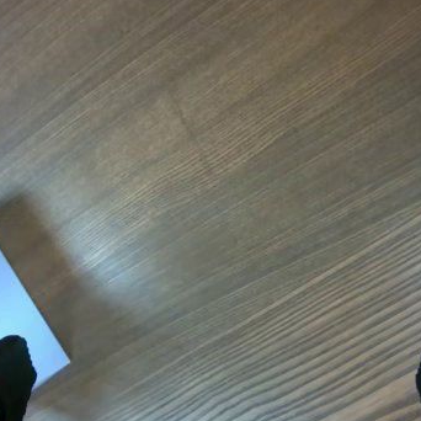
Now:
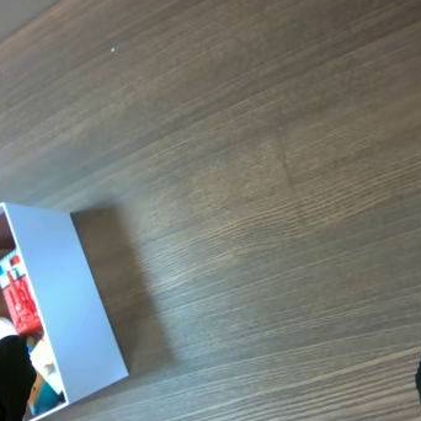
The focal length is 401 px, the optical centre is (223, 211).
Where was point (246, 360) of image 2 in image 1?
[182, 317]
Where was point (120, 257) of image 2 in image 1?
[37, 246]
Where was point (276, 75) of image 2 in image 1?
[158, 32]
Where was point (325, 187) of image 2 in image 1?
[225, 134]
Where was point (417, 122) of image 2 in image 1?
[299, 55]
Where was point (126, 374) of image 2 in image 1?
[68, 362]
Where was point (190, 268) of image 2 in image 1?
[110, 241]
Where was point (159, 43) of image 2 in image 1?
[33, 18]
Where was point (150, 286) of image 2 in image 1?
[75, 268]
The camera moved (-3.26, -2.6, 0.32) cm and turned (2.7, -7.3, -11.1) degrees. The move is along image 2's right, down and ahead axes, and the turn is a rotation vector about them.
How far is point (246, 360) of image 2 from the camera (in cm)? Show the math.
Match in image 1: (182, 317)
Lens distortion: small
Without the rotation = (182, 317) rotated by (-2.7, 7.3, 11.1) degrees = (211, 331)
Shift in x = 211 - 246 = -35 px
Pixels from centre = 211 - 223 = -12 px
Depth = (focal length * move right - pixels from centre * move ahead) / shift = (401 * (-3.26) - (-12) * 0.32) / (-35) = (-1307.26 - (-3.84)) / (-35) = -1303.42 / (-35) = 37.2 cm
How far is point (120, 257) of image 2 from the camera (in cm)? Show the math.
Match in image 1: (37, 246)
Lens distortion: small
Without the rotation = (37, 246) rotated by (-2.7, 7.3, 11.1) degrees = (90, 233)
Shift in x = 90 - 120 = -30 px
Pixels from centre = 90 - 223 = -133 px
Depth = (focal length * move right - pixels from centre * move ahead) / shift = (401 * (-3.26) - (-133) * 0.32) / (-30) = (-1307.26 - (-42.56)) / (-30) = -1264.7 / (-30) = 42.2 cm
